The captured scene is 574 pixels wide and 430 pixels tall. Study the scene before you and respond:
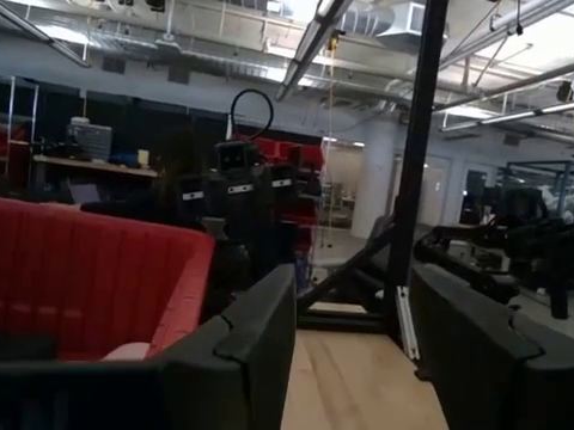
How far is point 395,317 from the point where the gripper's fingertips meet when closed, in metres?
0.761

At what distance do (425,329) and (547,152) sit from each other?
19.326 ft

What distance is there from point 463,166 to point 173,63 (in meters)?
3.861

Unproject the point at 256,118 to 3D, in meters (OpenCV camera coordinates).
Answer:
(-0.365, -1.187, 4.841)

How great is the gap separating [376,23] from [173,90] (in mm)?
2526

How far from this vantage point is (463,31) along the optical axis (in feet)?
11.979

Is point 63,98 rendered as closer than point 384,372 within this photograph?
No

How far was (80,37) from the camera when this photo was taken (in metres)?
4.527

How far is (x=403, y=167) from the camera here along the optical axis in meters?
0.800

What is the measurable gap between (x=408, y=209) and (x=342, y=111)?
4.585 m

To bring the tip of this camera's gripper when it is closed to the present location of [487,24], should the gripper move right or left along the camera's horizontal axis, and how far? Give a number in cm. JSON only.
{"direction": "right", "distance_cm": 183.7}

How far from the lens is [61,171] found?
4.027 m

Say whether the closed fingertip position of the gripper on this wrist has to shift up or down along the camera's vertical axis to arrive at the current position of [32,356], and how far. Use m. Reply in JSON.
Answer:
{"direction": "down", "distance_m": 0.158}

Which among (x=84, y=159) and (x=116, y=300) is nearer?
(x=116, y=300)

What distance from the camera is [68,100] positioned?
4.335 m

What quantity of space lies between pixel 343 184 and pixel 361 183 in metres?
0.251

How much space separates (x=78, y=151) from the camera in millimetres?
4163

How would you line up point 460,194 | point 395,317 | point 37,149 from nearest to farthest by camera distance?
point 395,317 < point 37,149 < point 460,194

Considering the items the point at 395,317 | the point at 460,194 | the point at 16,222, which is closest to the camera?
the point at 16,222

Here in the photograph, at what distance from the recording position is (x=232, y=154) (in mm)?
654

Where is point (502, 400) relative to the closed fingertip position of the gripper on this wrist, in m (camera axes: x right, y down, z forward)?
(0.016, 0.011, -0.048)

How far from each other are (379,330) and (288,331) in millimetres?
797

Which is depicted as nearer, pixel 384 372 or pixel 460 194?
pixel 384 372

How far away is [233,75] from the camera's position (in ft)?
15.980

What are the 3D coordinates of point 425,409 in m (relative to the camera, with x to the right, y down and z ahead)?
(0.204, 0.287, 0.550)

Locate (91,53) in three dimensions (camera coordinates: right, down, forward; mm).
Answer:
(-2258, -1881, 4684)

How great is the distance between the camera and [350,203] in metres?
5.135
